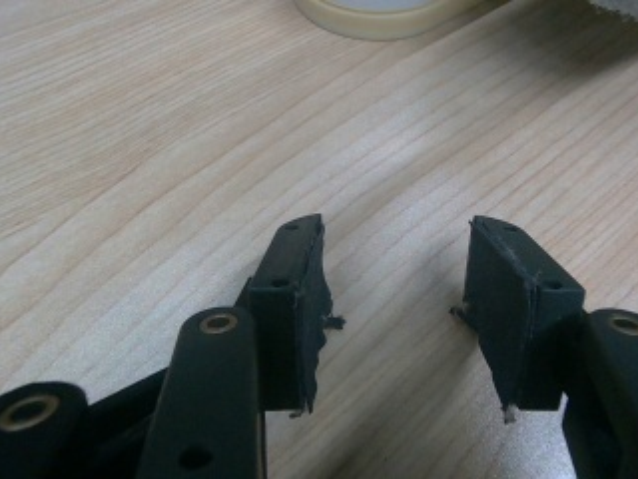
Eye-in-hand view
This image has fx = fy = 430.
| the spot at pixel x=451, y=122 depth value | 13.3cm |
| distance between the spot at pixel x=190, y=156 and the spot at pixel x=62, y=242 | 4.1cm |
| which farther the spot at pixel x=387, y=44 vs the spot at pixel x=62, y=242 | the spot at pixel x=387, y=44 |
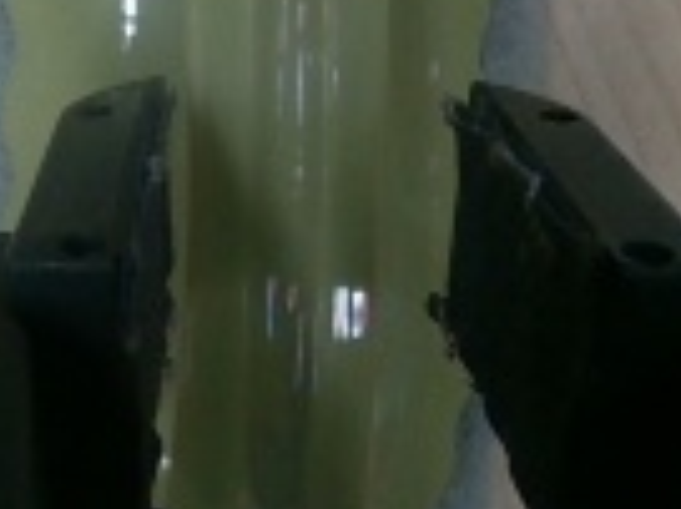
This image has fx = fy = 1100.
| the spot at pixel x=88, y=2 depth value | 11.8cm |
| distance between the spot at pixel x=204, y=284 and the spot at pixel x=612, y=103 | 9.1cm |
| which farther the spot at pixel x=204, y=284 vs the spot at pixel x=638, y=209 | the spot at pixel x=204, y=284 |
